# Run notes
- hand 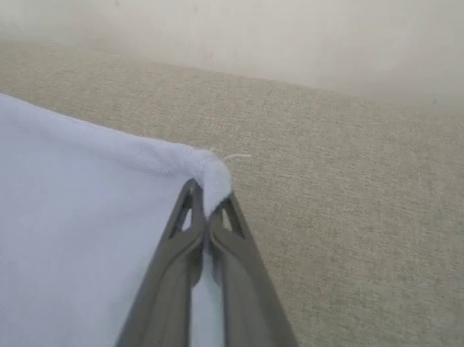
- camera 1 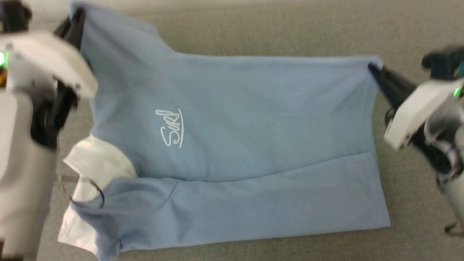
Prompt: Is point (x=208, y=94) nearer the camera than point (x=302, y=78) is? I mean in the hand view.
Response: Yes

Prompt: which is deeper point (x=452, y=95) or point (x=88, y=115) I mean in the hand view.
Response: Point (x=452, y=95)

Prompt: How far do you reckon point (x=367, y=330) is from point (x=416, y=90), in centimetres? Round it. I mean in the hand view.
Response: 32cm

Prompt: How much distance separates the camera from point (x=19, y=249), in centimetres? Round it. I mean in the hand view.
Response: 18cm

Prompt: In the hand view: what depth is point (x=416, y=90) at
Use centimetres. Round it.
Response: 40cm

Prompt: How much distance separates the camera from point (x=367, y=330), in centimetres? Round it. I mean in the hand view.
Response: 18cm

